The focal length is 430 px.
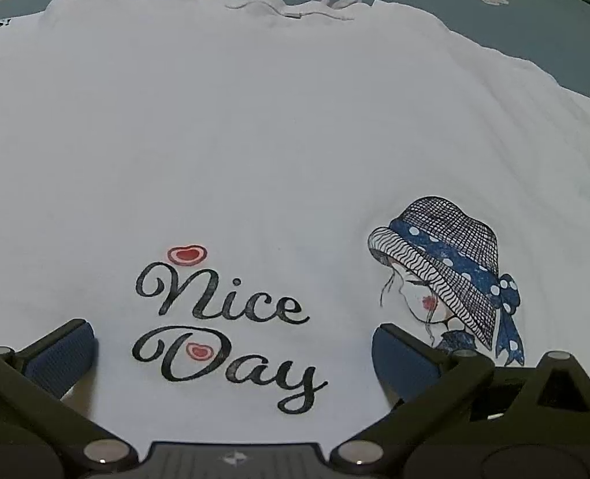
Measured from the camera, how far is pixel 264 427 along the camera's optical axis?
5.02 inches

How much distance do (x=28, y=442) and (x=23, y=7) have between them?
522 mm

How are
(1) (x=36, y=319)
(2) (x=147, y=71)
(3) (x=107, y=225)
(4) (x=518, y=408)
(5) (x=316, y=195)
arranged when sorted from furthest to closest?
(2) (x=147, y=71) > (5) (x=316, y=195) > (3) (x=107, y=225) > (1) (x=36, y=319) > (4) (x=518, y=408)

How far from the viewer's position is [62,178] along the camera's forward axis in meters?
0.19

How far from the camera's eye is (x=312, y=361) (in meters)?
0.14

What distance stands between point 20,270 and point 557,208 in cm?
26.8

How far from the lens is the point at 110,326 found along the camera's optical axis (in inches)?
5.63

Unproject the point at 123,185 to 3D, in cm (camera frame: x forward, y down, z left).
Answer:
(18.9, -2.5, 8.0)

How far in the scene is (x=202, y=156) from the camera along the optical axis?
0.21m

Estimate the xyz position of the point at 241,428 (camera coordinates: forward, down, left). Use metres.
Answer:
(0.127, 0.060, 0.016)

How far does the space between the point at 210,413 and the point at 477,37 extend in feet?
1.33

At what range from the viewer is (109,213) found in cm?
17.7

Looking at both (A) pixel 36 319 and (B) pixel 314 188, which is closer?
(A) pixel 36 319

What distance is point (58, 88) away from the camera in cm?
24.4

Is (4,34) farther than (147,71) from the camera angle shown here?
Yes

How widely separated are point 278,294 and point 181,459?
105 millimetres

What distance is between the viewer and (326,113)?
24.2cm

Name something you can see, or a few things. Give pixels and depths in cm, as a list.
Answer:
- white long-sleeved cotton shirt [191, 153]: 20.8 cm
